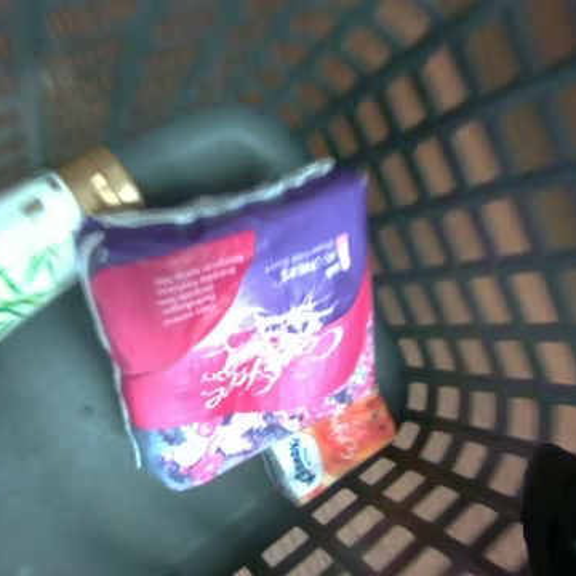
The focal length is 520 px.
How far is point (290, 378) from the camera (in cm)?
24.3
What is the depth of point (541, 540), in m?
0.09
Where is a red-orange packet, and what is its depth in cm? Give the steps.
Pixel: (314, 456)
Opposite edges: (275, 481), (391, 419)
Apparent size = √((391 − 275)² + (481 − 419)²) = 132 px
Real size ≈ 7.6 cm
Depth = focal length × real size ÷ apparent size = 520 × 7.6 ÷ 132 = 29.9 cm
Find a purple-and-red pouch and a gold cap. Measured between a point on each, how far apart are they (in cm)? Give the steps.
Purple-and-red pouch: at (229, 290), depth ≈ 21.1 cm
Gold cap: at (98, 178), depth ≈ 22.9 cm
Difference across the image ≈ 7.6 cm
Depth difference = 22.9 − 21.1 = 1.8 cm
Distance = √(difference across the image² + depth difference²) = √(7.6² + 1.8²) = 7.8 cm
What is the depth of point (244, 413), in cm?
23.5
